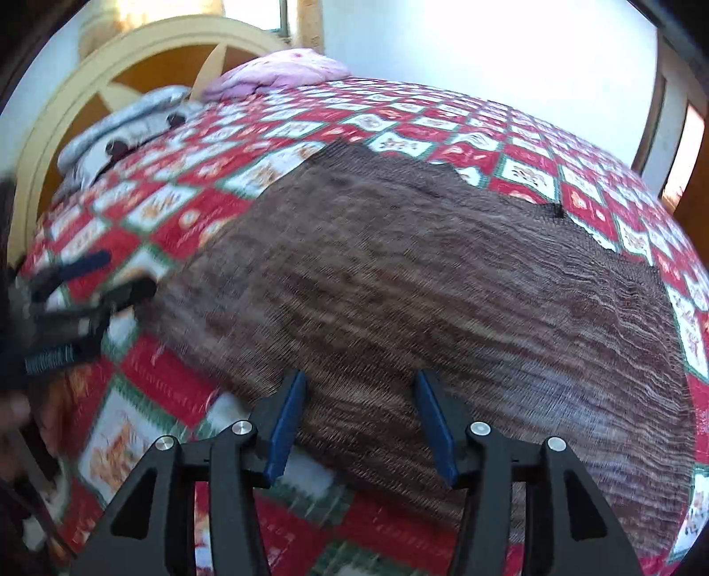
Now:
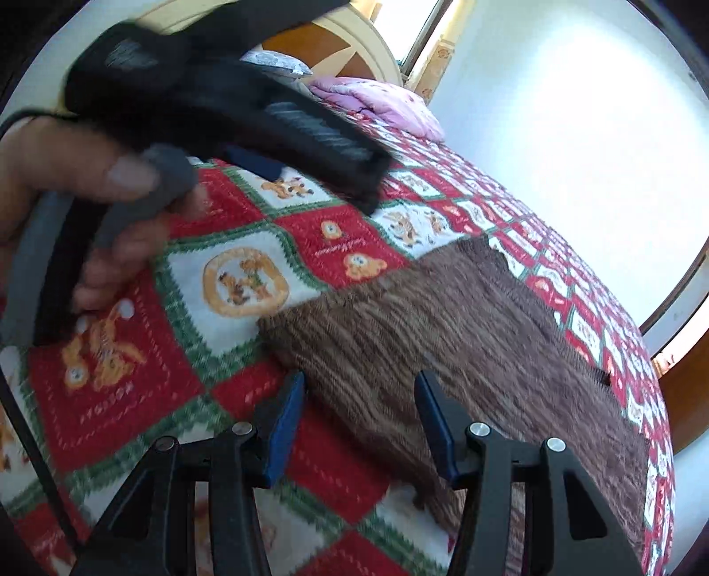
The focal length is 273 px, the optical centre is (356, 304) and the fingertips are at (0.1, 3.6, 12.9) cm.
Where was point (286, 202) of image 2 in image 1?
[157, 218]
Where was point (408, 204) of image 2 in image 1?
[275, 152]
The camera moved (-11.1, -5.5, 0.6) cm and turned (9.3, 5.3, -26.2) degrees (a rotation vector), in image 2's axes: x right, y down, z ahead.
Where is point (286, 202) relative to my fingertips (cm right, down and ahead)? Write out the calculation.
Match in image 1: (157, 218)
Lens distortion: too large to triangulate
Estimated depth ≈ 20.7 cm
Right of the camera ≈ -5.7 cm
Down from the camera ≈ -8.3 cm
Offset = (right, down, depth) − fingertips = (-5.7, -8.3, 20.7) − (0.1, 3.6, 12.9) = (-5.8, -11.9, 7.8) cm
Would the fingertips close on that exact spot? no
